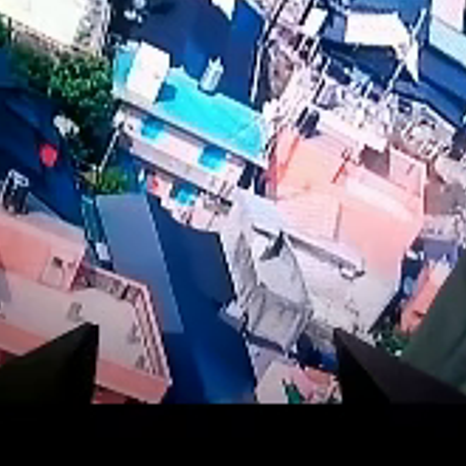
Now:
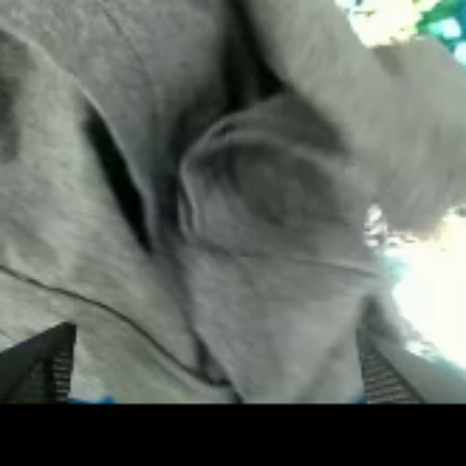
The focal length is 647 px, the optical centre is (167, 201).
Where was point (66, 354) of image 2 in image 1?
on the gripper
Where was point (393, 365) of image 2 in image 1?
on the gripper
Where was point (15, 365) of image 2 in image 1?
on the gripper
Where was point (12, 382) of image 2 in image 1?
on the gripper
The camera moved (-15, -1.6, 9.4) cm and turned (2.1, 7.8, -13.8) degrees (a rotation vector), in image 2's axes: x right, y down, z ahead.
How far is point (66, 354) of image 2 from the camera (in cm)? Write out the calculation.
In image 1: it moves with the camera, so can't triangulate
Depth by eye ≈ 14.7 cm
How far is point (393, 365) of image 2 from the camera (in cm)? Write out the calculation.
In image 1: it moves with the camera, so can't triangulate
Depth by eye ≈ 14.5 cm
